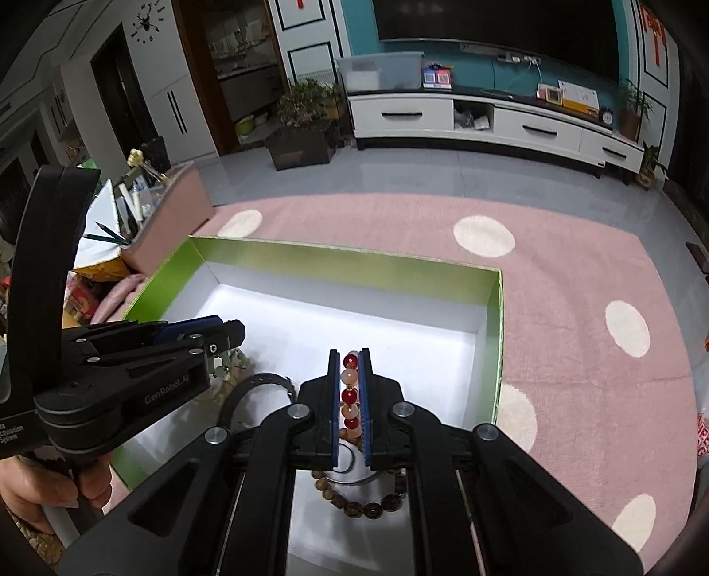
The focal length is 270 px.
What's the z-distance of the spot at pixel x=267, y=64 from the camera in centimeters? No need to be exact.
Answer:
Approximately 251 centimetres.
Is the distance from the camera to the spot at pixel x=295, y=151 smaller than the distance from the camera to the spot at pixel x=329, y=380?
Answer:
No.
Please determine how far apart the spot at pixel x=150, y=263 and the spot at pixel x=295, y=151 are. [centimeters] No need to be exact.
Answer:
Approximately 140 centimetres.
Judging from the image, how far is the spot at pixel x=415, y=146 from the spot at pixel x=267, y=64 in centimeters? No need to be exact.
Answer:
Approximately 268 centimetres.
Calculate the distance from the spot at pixel x=125, y=318 to the spot at pixel x=287, y=122. [centimeters] No need to be exact.
Answer:
Approximately 181 centimetres.
